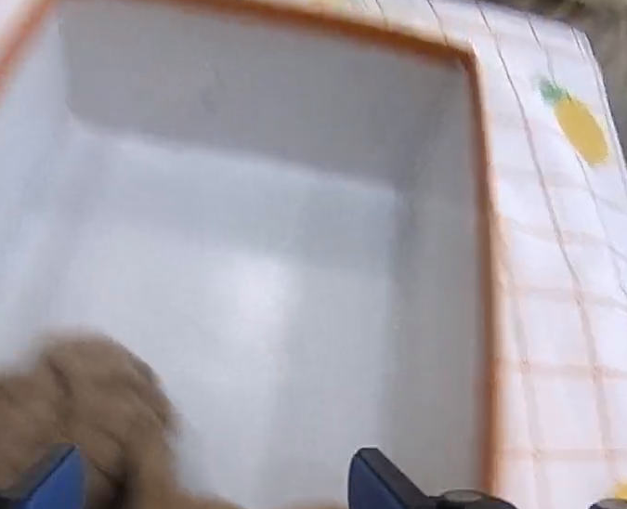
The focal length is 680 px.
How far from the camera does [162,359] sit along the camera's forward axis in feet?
1.076

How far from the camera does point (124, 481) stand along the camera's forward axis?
0.768 feet

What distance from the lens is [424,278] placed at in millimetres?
343

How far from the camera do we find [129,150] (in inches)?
15.56

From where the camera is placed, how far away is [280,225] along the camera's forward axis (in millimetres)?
387

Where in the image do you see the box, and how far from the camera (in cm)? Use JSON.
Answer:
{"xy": [480, 190], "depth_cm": 28.4}

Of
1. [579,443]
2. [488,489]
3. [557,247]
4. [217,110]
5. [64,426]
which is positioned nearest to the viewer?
[488,489]

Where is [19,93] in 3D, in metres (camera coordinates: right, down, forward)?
(-0.136, -0.078, 0.303)

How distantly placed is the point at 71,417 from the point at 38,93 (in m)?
0.175

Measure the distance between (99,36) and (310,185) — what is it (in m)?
0.146

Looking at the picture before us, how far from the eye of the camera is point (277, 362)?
33.9 centimetres

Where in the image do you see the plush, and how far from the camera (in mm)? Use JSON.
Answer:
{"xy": [136, 460], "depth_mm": 236}

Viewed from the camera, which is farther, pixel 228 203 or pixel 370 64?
pixel 228 203

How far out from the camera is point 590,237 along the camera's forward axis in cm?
43.7

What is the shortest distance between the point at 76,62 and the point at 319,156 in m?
0.146

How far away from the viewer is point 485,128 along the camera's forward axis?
0.294 metres

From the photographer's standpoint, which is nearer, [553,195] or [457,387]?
[457,387]

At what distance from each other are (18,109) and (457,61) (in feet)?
0.702

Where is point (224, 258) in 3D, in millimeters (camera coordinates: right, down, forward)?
(-47, 2, 367)
